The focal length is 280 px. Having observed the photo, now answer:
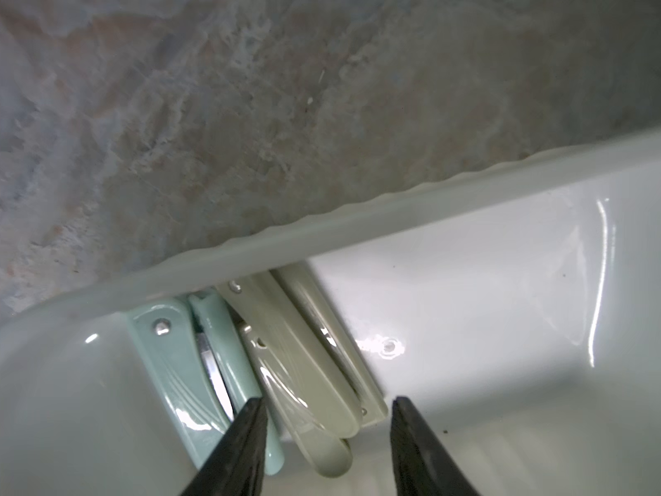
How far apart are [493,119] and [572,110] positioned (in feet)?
0.11

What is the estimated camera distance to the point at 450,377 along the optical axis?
15.1 cm

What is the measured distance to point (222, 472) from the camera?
63 mm

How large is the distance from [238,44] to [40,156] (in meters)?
0.09

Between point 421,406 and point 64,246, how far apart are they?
187 millimetres

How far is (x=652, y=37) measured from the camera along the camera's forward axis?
11.5 centimetres

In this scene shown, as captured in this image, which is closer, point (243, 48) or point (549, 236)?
point (243, 48)

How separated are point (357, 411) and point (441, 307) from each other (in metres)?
0.06

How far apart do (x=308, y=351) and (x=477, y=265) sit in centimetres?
8.7

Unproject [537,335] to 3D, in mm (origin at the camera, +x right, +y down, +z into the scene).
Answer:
(109, 44, 148)

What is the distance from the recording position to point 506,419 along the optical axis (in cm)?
16.4

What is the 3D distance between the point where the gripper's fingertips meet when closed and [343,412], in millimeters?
42

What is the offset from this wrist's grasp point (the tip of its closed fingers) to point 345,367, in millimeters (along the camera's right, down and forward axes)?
(9, 1, 37)

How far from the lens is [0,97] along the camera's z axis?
99mm

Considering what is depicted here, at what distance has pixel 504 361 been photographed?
152mm

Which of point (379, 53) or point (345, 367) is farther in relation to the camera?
point (345, 367)

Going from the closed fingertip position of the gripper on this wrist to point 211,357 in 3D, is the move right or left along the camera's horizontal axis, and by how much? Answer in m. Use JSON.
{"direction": "left", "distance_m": 0.049}

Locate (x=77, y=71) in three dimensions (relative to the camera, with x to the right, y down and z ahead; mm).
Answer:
(-91, -59, 99)

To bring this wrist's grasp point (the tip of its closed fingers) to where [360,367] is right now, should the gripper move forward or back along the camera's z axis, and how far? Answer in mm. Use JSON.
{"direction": "forward", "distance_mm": 40}

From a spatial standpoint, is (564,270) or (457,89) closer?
(457,89)

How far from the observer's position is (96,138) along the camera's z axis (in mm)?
106

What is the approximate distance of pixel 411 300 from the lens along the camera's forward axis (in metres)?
0.14

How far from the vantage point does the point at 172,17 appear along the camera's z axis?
0.10 meters

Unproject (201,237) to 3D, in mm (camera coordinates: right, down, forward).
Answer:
(-56, -4, 120)

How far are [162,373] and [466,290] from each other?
143mm
